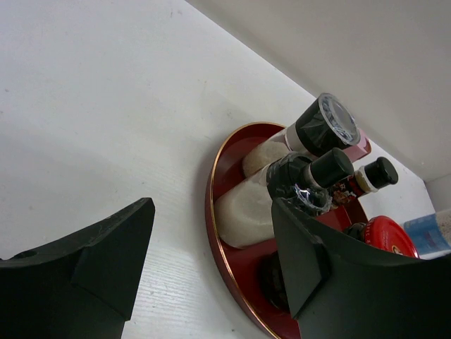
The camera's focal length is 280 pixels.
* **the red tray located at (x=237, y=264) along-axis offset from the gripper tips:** 2.7 cm
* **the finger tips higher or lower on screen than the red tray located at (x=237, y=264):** Higher
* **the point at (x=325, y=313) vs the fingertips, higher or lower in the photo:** Lower
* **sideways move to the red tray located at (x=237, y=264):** Right by 2.2 cm
